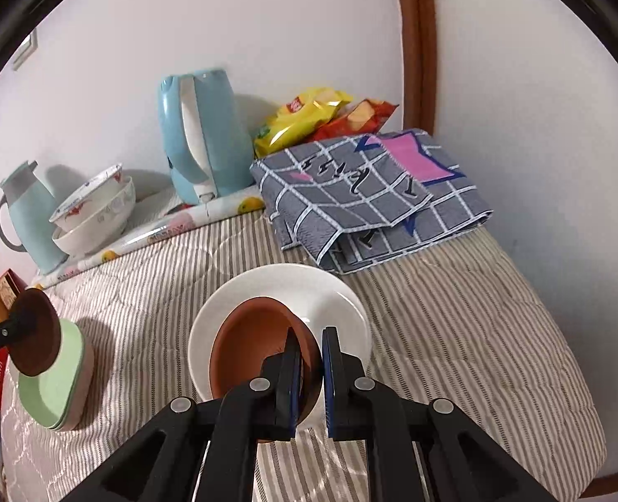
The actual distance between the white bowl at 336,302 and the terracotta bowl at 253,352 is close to 7.6 cm.
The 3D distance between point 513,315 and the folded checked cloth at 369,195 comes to 21.3 cm.
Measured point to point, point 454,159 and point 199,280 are 51.7 cm apart.
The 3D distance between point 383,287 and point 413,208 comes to 10.2 cm.
